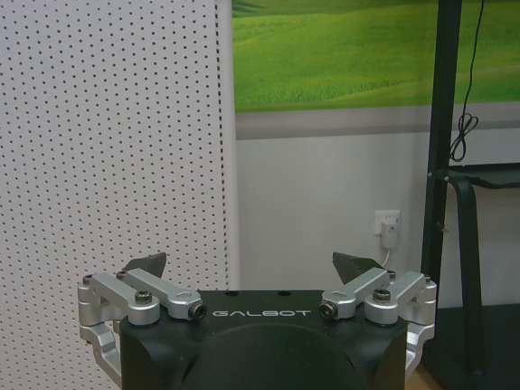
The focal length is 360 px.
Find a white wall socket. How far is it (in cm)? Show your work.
Position in the image: (384, 217)
Edges: (374, 222), (399, 222)
Span in pixels = 399 - 374 = 25 px
Real span ≈ 8.0 cm
Depth = focal length * real span / span in pixels = 360 * 8.0 / 25 = 115.2 cm
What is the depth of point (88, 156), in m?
0.616
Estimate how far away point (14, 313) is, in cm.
66.9
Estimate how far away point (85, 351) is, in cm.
68.3
